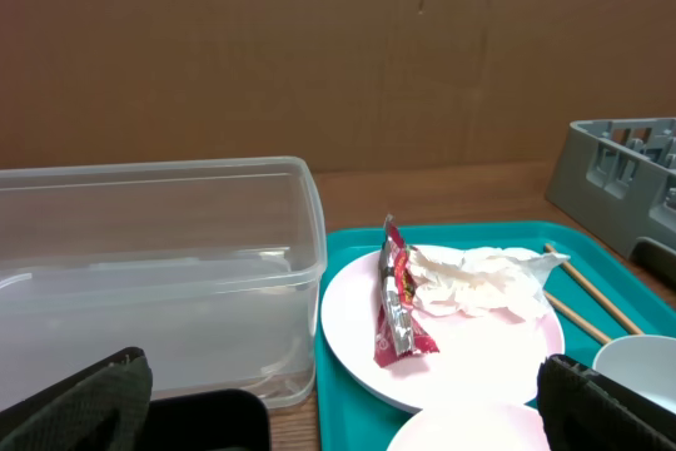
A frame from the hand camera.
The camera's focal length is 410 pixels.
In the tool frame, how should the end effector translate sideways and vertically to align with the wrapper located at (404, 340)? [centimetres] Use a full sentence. The sideways and vertical offset from the gripper's axis to the wrapper located at (404, 340) is 4.1 centimetres right and 12.5 centimetres down.
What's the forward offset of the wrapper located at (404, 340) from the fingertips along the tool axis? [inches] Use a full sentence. In the gripper's forward direction, the gap from the tips to the wrapper located at (404, 340) measures 5.9 inches.
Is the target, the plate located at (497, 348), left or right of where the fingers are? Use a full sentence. Relative to the gripper, the plate located at (497, 348) is on the right.
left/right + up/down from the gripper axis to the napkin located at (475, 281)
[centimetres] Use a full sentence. Aligning the claw with the napkin located at (475, 281) in gripper coordinates takes 10.9 centimetres right and 12.2 centimetres down.
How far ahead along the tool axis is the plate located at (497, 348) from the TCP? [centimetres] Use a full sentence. For the fingertips to be even with the plate located at (497, 348), the arm must advance 17.2 centimetres.
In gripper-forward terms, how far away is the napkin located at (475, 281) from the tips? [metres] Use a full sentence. In the gripper's forward direction, the gap from the tips to the napkin located at (475, 281) measures 0.221 metres.
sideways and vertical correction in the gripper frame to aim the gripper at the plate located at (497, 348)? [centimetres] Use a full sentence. The alignment correction needed for the plate located at (497, 348) in the end effector's frame is 11.8 centimetres right and 15.3 centimetres down.
